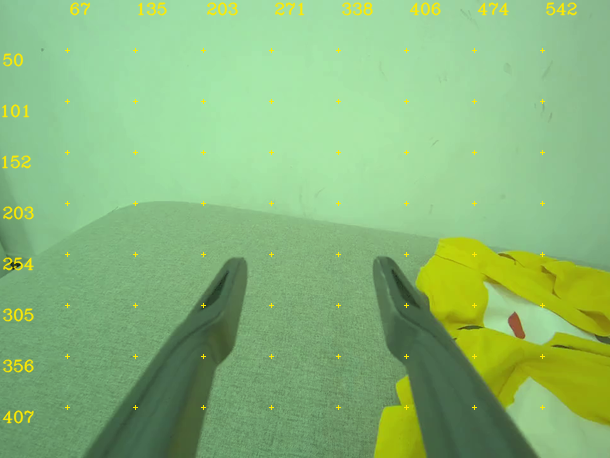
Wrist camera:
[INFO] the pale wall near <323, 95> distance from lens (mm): 545
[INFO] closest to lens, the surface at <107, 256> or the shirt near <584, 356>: shirt near <584, 356>
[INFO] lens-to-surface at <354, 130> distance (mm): 563
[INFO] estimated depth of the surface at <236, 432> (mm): 200
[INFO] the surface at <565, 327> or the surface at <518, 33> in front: surface at <565, 327>
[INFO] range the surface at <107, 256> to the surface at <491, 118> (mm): 607
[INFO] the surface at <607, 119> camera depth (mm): 477
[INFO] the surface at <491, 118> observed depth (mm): 511
